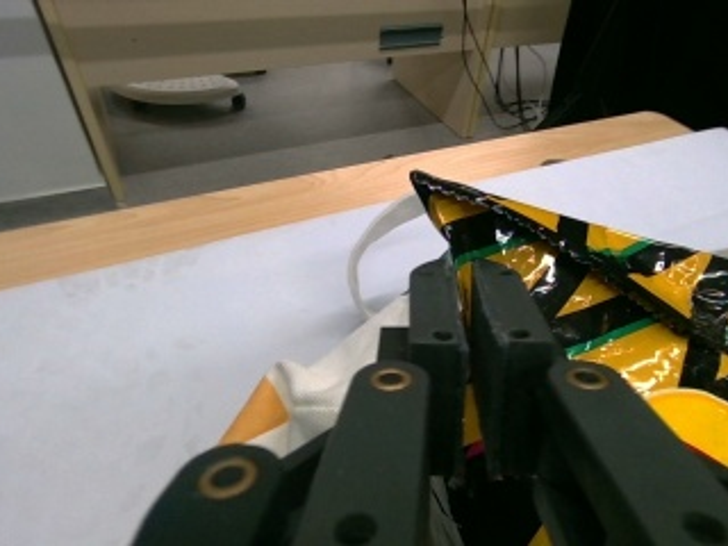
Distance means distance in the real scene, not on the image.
distance from the spot at pixel (185, 412) to the spot at pixel (21, 98)?
Answer:
120.6 centimeters.
the spot at pixel (39, 267) or the spot at pixel (114, 494) nearer to camera
Answer:
The spot at pixel (114, 494).
Using depth, how far is the spot at pixel (58, 142) from the spot at pixel (39, 267)?
Answer:
105.7 centimeters.
What's the extra depth of the spot at pixel (21, 294) beyond the spot at pixel (103, 476)?
Answer:
9.0 centimeters.
Work out how far the spot at pixel (58, 142) is from the camera's viewpoint.
Answer:
126.0 centimeters.
Estimate the distance between the camera and the spot at pixel (185, 412).
Answer:
27.9 centimeters.
If I'm looking through this camera, how far away is the spot at pixel (21, 98)?
Answer:
117.2 centimeters.
